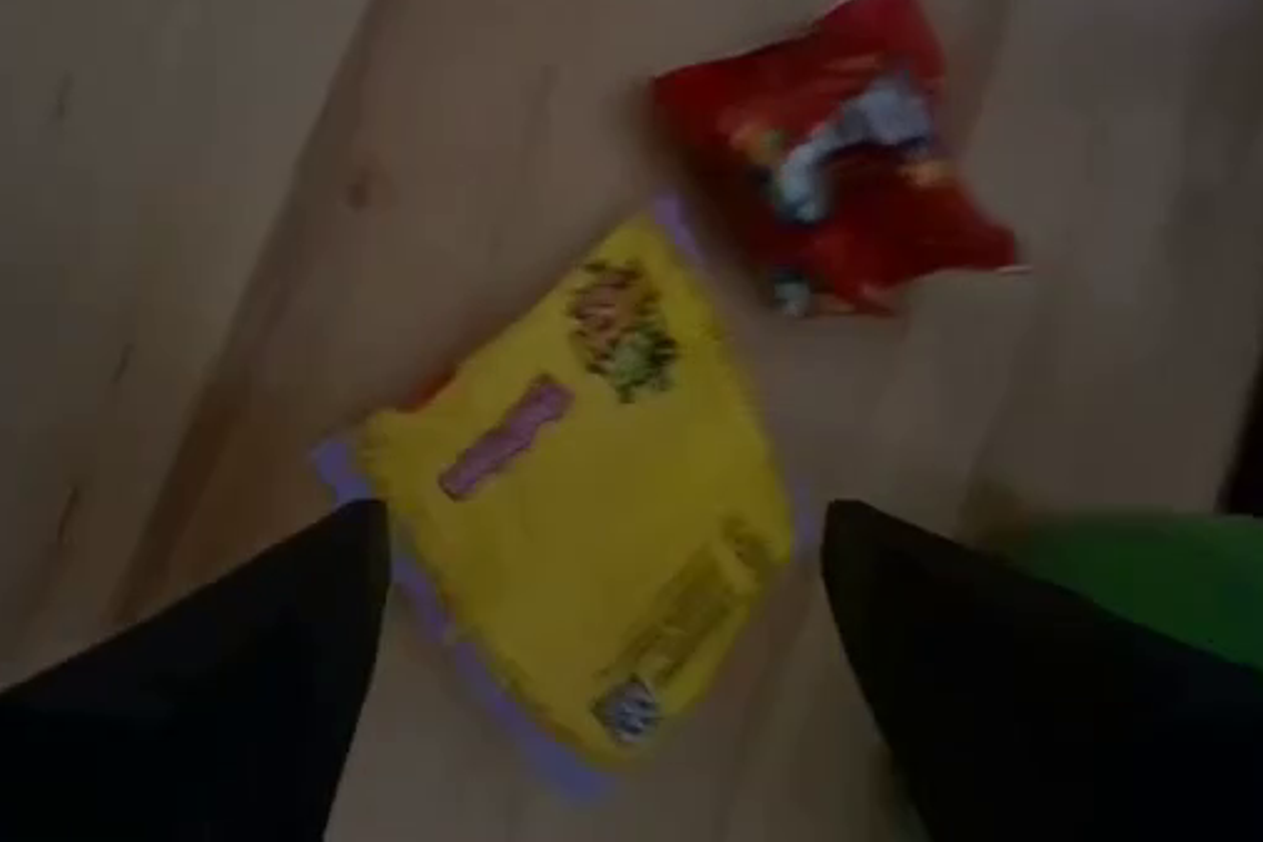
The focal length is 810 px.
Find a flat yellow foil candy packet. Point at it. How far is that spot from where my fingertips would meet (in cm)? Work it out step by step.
Where the fingertips would meet: at (616, 542), depth ≈ 11.0 cm
Flat yellow foil candy packet: at (581, 536), depth ≈ 13.1 cm
Forward = object depth - fingertip depth = 13.1 - 11.0 = 2.1 cm
Right of the fingertips ≈ -0.4 cm
Down from the fingertips ≈ 0.3 cm
Total distance = √(forward² + right² + down²) = √(2.1² + (-0.4)² + 0.3²) = 2.2 cm
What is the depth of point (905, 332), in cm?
19.1
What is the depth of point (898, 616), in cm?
8.8
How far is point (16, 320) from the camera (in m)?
0.10
